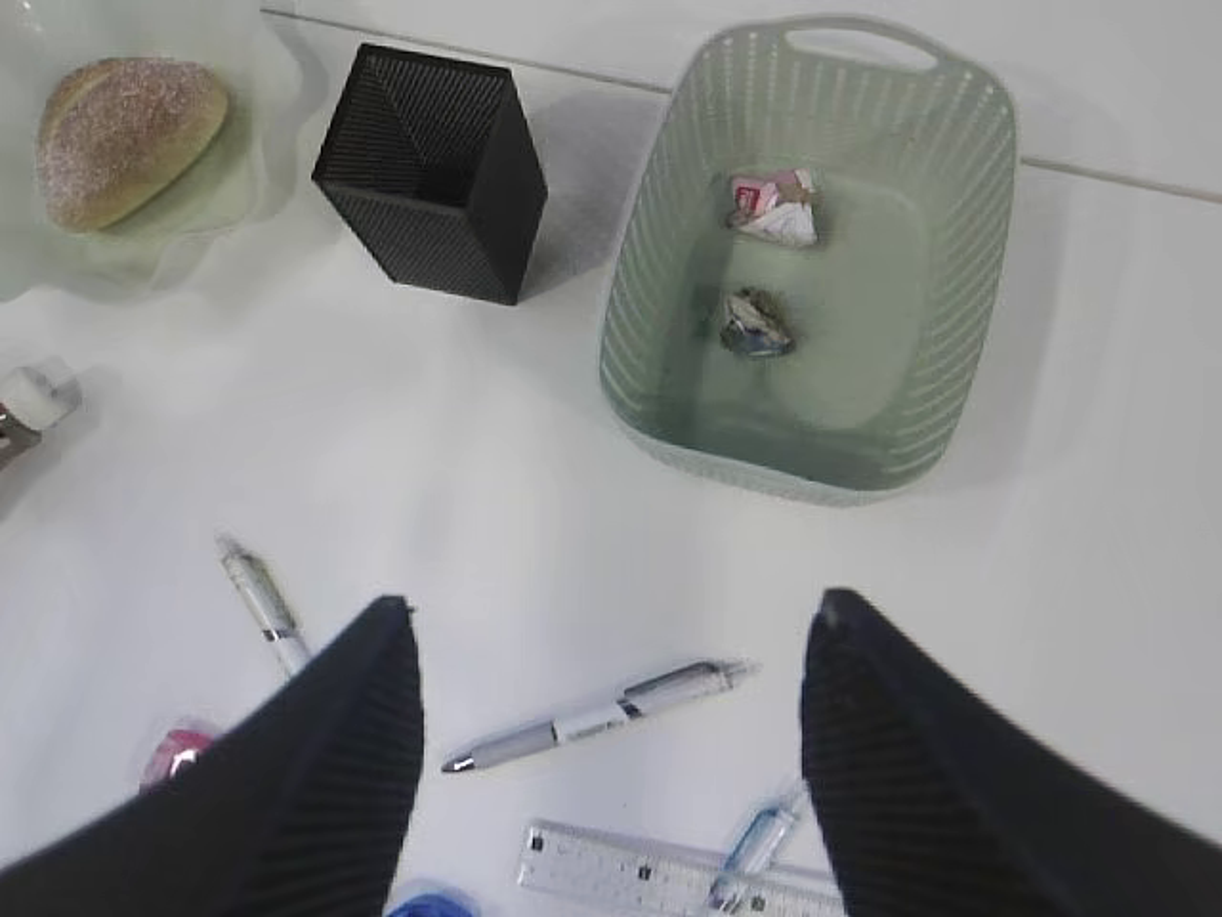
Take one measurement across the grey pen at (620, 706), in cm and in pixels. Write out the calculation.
Real span: about 14.9 cm
Opposite edges: (442, 768), (747, 663)
Apparent span = sqrt((747 - 442)^2 + (768 - 663)^2) = 323 px
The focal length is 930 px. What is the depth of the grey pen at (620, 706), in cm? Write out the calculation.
Depth = focal length * real span / apparent span = 930 * 14.9 / 323 = 42.9 cm
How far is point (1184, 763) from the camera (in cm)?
41.2
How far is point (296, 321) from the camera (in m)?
0.512
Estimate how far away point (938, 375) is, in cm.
42.1
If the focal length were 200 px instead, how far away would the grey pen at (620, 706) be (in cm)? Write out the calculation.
Depth = focal length * real span / apparent span = 200 * 14.9 / 323 = 9.2 cm
